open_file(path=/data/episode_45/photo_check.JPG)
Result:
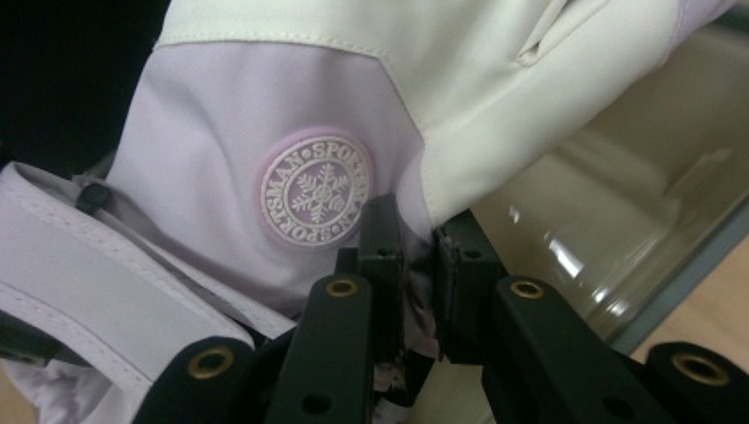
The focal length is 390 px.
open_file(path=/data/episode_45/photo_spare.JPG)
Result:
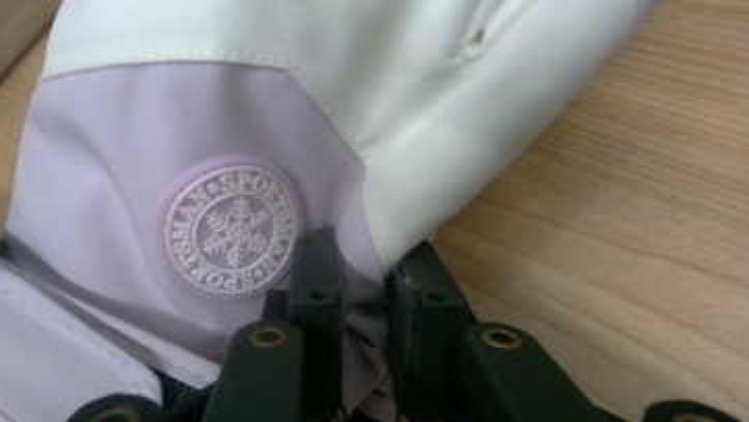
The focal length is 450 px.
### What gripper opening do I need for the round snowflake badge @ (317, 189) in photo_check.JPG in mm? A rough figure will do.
23 mm

